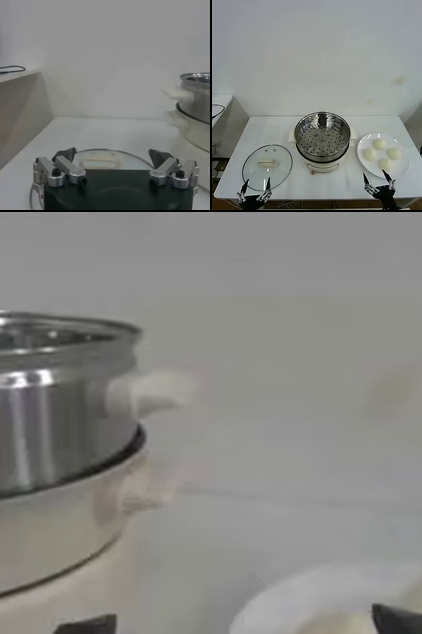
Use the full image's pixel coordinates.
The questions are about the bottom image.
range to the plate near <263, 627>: 44 cm
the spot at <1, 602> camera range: 33 cm
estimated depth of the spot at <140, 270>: 73 cm
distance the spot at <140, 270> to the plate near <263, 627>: 44 cm
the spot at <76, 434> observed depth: 35 cm
